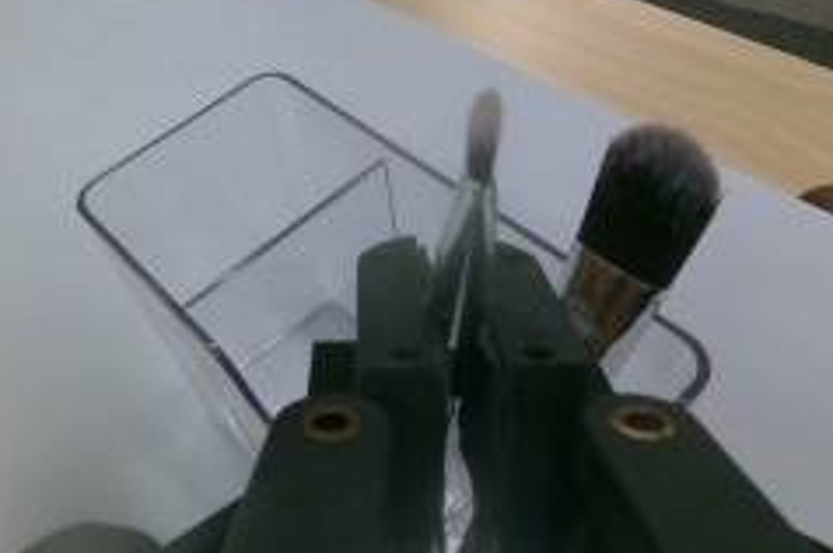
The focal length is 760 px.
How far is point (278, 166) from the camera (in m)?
0.210
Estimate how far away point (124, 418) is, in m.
0.251
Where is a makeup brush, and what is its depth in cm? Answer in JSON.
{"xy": [656, 194], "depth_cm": 12.1}
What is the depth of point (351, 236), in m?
0.184
